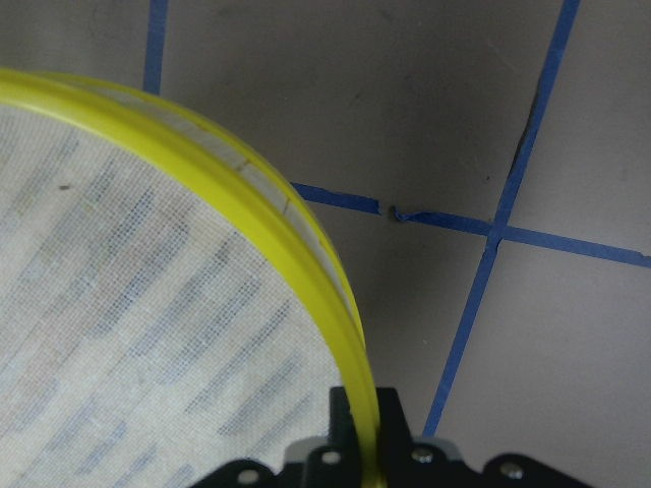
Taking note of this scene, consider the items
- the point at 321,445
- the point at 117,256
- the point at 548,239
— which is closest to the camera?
the point at 321,445

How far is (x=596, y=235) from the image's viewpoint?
32.6 cm

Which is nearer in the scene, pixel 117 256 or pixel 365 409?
pixel 365 409

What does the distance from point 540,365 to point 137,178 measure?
322mm

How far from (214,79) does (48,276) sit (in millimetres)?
162

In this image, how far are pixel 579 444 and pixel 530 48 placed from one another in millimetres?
311

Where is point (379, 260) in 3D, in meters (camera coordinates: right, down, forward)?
(0.033, 0.014, 0.326)

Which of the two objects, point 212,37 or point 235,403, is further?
point 212,37

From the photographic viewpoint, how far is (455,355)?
35.2cm

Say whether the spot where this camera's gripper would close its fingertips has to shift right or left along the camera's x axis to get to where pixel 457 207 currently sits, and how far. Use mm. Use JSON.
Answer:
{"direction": "right", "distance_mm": 74}

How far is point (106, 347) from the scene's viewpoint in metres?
0.185

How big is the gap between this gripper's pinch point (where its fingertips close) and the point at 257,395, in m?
0.046

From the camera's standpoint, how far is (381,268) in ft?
1.077

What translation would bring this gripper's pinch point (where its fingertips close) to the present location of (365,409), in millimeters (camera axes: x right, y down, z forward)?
(-1, -13, -28)

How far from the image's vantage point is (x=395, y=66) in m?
0.287

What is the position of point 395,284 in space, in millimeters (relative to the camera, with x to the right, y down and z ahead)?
(45, 31, 332)

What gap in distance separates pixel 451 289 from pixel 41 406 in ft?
0.826

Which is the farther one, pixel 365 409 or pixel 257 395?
pixel 257 395

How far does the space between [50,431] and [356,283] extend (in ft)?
0.653

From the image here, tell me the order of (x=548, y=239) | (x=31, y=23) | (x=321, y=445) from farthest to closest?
(x=548, y=239)
(x=31, y=23)
(x=321, y=445)

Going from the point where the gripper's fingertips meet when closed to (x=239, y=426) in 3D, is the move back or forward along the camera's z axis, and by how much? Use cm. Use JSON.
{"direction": "forward", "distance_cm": 2.8}

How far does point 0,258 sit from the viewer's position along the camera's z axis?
16.8 centimetres

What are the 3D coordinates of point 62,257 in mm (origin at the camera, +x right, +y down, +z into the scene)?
(-98, 6, 170)

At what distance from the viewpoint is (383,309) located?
338 millimetres

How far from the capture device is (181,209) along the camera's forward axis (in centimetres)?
15.9

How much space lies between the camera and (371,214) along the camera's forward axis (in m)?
0.316

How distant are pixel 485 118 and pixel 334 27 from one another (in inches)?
4.32
